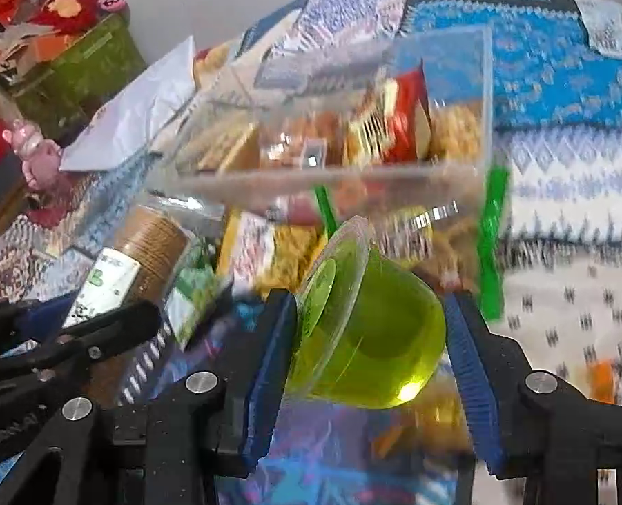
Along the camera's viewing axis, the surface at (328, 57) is 18.6 in out.
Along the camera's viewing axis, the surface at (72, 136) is 58.1 in out.
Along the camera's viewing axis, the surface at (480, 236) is 8.0 in out.
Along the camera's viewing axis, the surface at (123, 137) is 35.1 in out.
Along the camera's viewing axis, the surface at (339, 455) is 7.6 in out.
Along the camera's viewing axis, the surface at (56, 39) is 48.2 in out.
